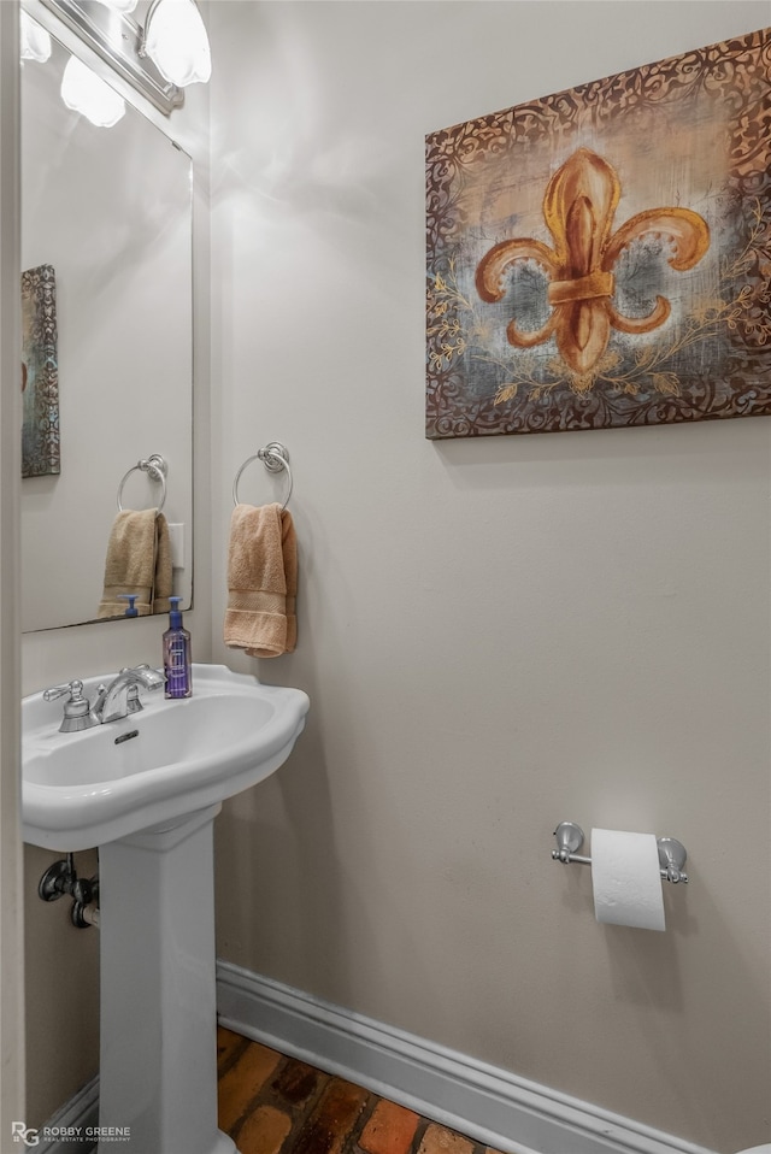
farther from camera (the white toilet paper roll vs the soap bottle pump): soap bottle pump
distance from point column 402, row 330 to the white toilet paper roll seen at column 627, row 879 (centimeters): 92.9
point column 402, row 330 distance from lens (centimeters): 113.4
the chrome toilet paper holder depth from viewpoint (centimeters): 97.6
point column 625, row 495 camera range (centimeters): 100.5
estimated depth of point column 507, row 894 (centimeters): 108.5
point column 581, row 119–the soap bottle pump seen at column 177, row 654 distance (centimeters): 108.6
